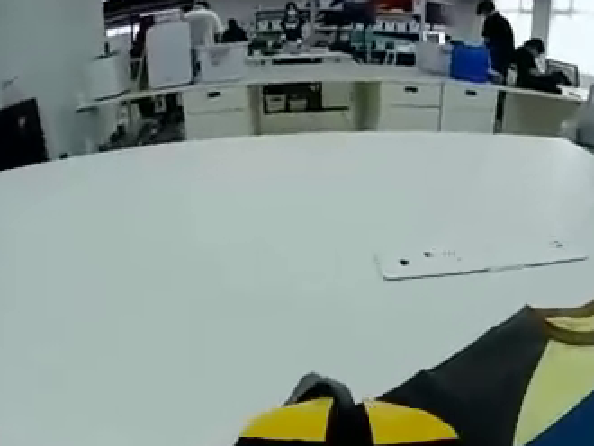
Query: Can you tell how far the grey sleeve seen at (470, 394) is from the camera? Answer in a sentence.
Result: The distance from the camera to the grey sleeve seen at (470, 394) comes out to 25.3 centimeters.
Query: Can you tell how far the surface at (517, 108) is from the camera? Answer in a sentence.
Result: The distance from the camera to the surface at (517, 108) comes out to 272.5 centimeters.
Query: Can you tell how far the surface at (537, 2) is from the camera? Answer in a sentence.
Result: The distance from the camera to the surface at (537, 2) comes out to 436.0 centimeters.
